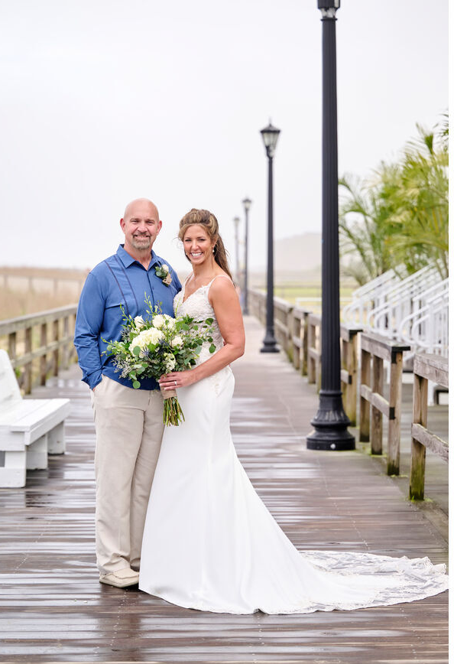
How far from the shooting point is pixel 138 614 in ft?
14.0

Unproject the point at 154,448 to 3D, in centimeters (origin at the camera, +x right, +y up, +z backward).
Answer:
(-36, -58, -481)

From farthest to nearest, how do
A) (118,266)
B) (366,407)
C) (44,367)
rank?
(44,367) → (366,407) → (118,266)

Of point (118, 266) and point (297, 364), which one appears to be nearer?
point (118, 266)

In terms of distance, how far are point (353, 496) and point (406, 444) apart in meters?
2.24

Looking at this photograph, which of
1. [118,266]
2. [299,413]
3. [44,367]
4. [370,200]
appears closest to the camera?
[118,266]

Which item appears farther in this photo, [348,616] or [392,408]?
[392,408]

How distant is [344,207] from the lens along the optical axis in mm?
21772

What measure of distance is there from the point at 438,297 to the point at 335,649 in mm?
9301

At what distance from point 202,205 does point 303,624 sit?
198 centimetres

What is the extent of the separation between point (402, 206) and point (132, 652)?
15.4 m

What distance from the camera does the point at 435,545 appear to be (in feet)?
17.7

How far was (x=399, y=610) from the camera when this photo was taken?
4.36 meters

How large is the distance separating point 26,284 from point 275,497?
84.5ft

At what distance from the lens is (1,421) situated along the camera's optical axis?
7026mm

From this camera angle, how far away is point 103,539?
475cm

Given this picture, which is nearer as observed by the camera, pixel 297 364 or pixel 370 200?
pixel 297 364

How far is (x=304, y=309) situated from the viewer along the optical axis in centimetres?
1477

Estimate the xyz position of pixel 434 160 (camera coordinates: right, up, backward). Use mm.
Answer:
(3240, 2679, -15160)

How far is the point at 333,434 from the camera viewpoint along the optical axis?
8395 millimetres

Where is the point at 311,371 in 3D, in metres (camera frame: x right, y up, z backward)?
(1.17, -0.54, -13.43)

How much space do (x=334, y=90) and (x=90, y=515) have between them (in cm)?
420

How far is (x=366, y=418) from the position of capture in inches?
348
